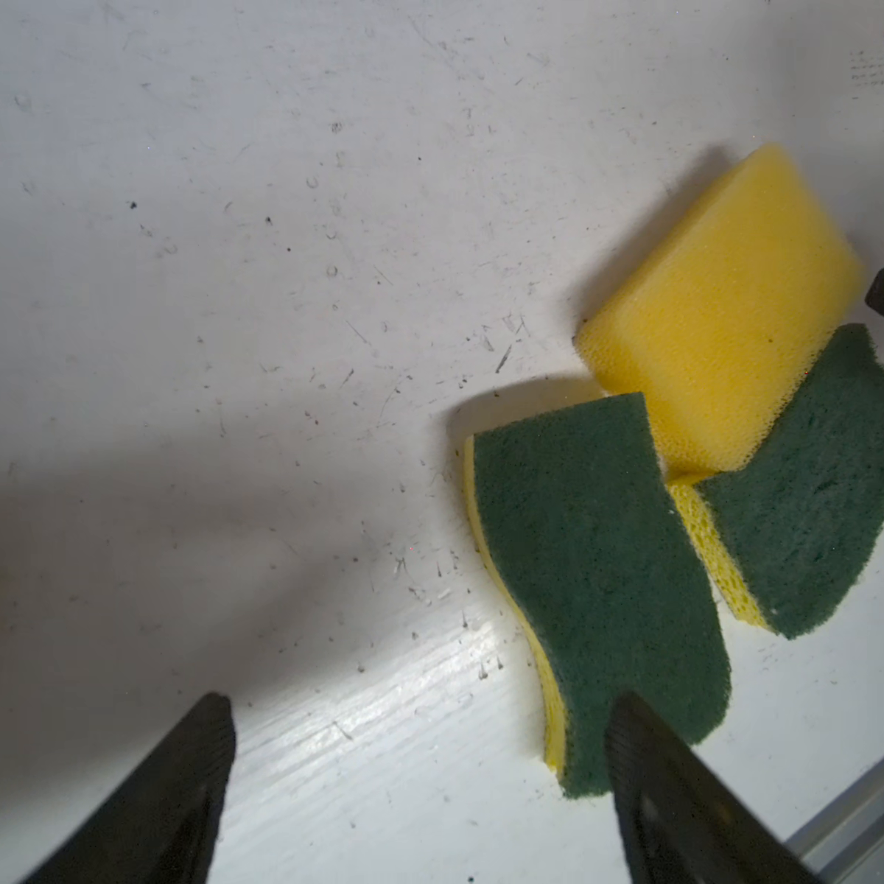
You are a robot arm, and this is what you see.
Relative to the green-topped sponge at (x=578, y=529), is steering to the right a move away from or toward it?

Toward

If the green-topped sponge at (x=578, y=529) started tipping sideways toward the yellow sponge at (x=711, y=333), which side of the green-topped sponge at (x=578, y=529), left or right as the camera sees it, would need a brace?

Right

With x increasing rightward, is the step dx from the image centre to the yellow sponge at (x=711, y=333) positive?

Yes

